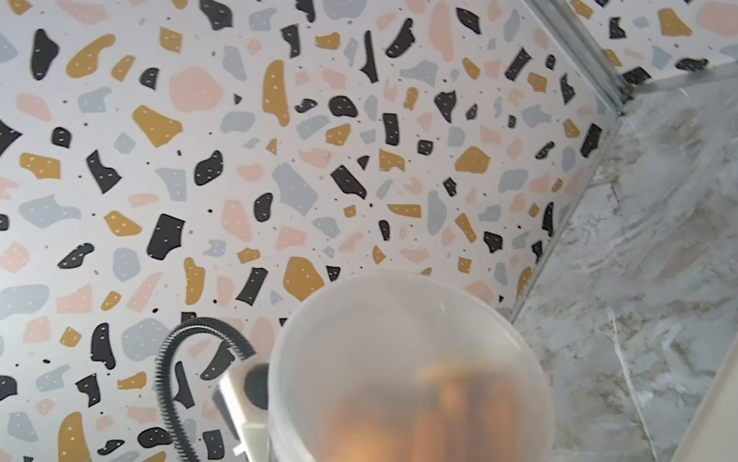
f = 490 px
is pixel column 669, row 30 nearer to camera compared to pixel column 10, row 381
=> No.
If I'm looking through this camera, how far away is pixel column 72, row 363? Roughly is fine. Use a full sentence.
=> Seen from the camera, pixel column 72, row 363 lies at a depth of 24 in.
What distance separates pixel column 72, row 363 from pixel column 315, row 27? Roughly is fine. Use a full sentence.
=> distance from pixel column 72, row 363 to pixel column 315, row 27 is roughly 20 in
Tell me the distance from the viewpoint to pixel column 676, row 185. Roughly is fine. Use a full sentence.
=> Relative to the camera, pixel column 676, row 185 sits at a depth of 25 in.
